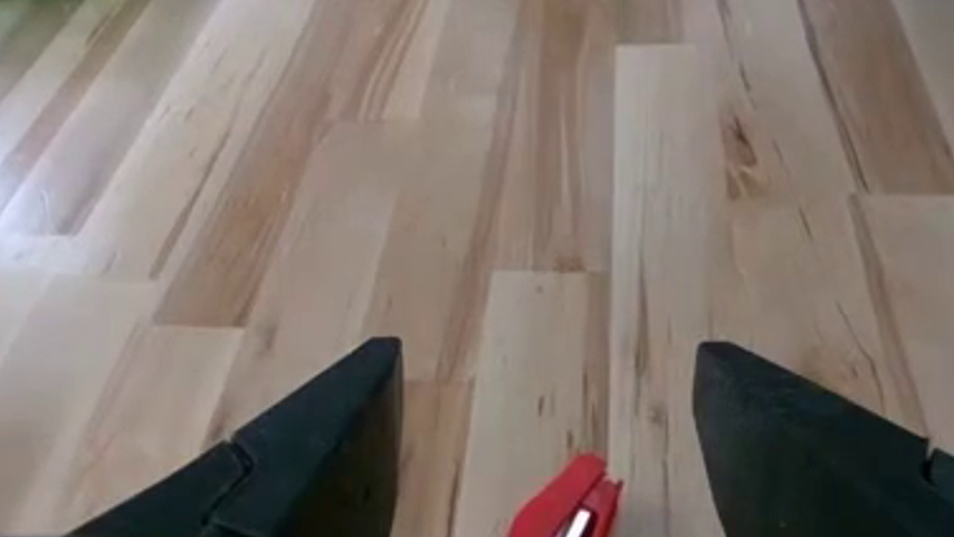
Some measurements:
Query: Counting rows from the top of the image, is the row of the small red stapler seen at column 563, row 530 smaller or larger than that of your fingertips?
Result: Larger
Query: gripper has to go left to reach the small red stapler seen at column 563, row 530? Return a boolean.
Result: False
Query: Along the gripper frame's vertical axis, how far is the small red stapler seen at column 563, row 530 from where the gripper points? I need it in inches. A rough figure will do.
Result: down 4
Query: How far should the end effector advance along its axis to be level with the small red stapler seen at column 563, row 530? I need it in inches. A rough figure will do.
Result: 3
